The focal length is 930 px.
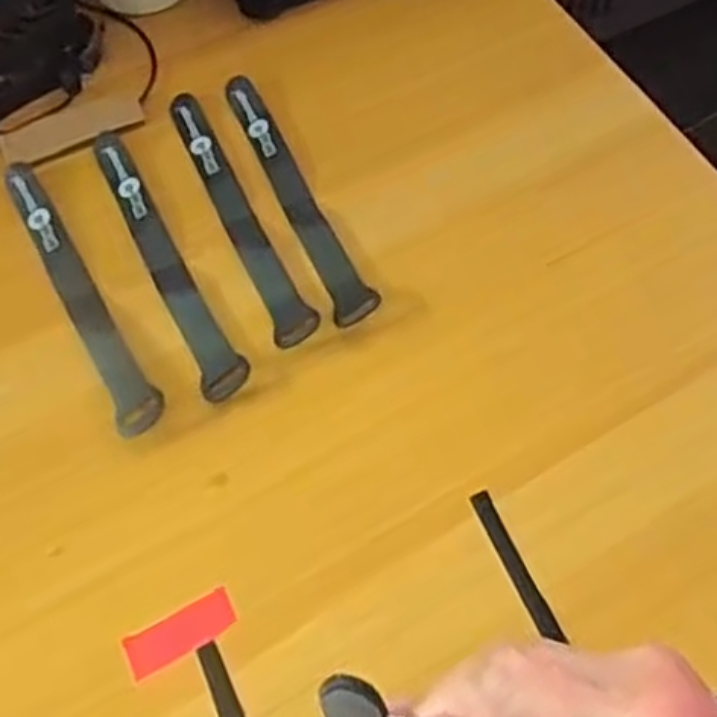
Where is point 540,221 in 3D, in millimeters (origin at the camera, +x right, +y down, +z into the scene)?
(103, -78, 516)

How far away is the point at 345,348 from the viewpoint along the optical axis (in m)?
0.506

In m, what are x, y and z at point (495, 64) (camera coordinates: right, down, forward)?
(0.087, -0.188, 0.567)

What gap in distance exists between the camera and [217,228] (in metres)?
0.541

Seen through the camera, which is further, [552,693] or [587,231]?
[587,231]

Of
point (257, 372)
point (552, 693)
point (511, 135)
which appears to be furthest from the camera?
point (511, 135)

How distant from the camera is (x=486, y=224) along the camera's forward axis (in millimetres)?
522

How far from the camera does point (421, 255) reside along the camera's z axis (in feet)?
1.709

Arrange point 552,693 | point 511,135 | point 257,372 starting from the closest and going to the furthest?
point 552,693 < point 257,372 < point 511,135

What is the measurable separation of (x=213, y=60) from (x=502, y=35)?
19.1cm

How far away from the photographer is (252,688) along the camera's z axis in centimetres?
44.4

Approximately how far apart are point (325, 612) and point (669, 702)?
219 mm

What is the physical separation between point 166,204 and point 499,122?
20.8 centimetres

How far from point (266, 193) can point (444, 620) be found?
0.255 m

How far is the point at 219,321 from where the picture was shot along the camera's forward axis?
51.1cm

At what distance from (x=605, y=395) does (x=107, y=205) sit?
12.04 inches

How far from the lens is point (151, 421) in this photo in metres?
0.486

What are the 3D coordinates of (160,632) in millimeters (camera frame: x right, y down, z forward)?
(-89, 121, 457)

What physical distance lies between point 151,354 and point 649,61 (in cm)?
101.0

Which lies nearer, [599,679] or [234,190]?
[599,679]

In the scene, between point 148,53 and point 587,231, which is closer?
point 587,231

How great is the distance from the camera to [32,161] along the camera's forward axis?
0.563 m

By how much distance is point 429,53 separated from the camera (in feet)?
1.916
